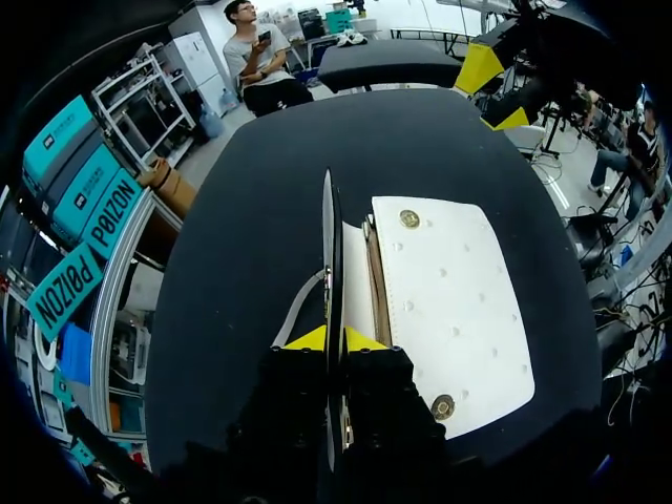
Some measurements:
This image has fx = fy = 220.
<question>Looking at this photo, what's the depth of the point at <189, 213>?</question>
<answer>15.8 in</answer>
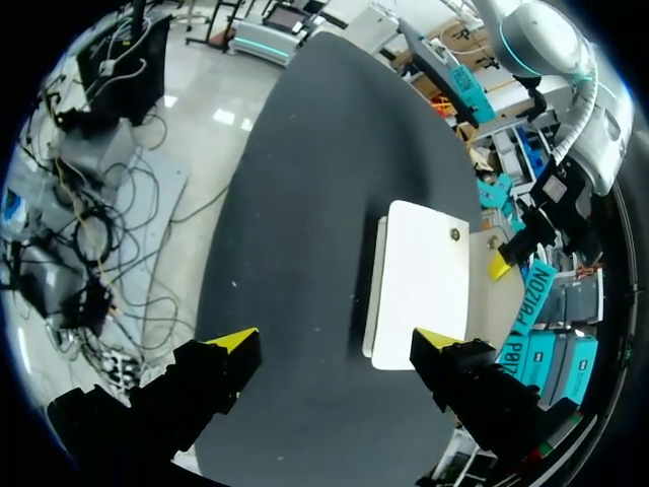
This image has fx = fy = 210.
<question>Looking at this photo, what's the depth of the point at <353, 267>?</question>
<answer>10.6 in</answer>
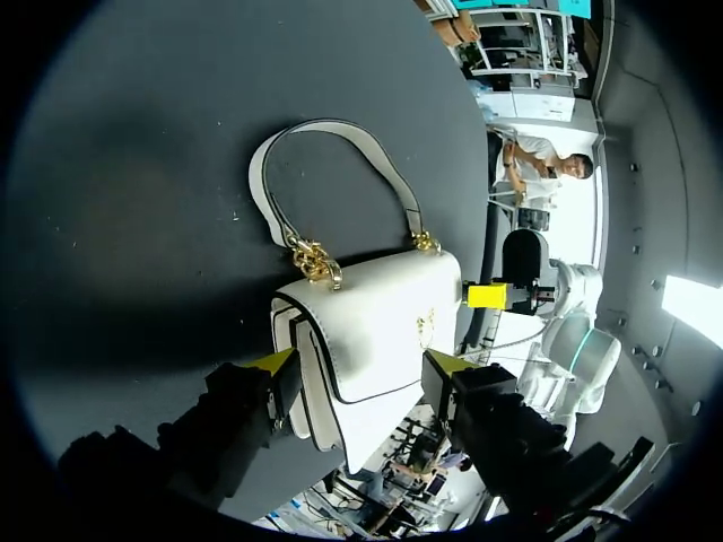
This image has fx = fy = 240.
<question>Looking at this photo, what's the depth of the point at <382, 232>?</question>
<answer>8.3 in</answer>
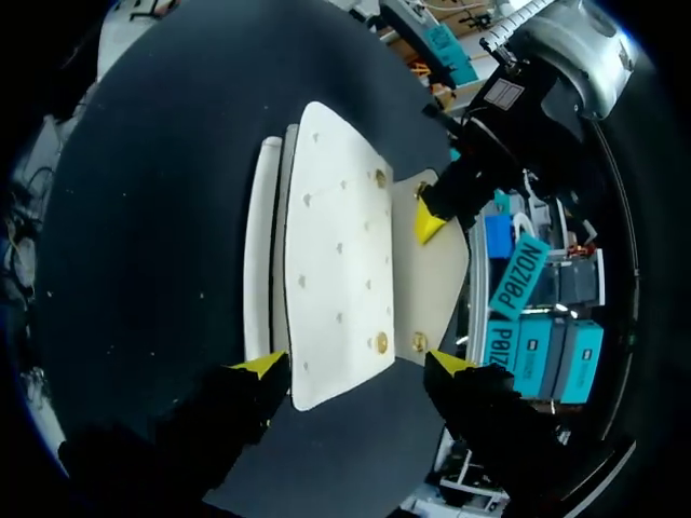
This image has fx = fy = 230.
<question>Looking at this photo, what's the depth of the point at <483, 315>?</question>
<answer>33.8 in</answer>
